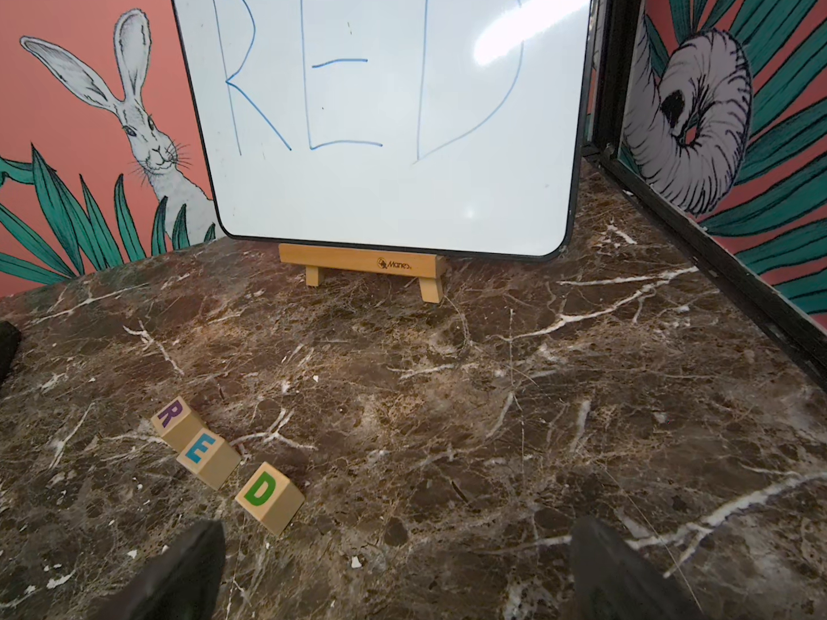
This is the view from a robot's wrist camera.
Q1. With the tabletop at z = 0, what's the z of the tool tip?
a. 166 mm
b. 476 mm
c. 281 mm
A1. a

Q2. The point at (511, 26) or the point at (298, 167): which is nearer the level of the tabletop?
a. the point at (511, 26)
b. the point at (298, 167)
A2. b

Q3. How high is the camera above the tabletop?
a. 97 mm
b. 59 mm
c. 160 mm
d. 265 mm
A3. d

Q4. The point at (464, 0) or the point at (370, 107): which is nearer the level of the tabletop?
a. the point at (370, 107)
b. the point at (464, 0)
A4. a

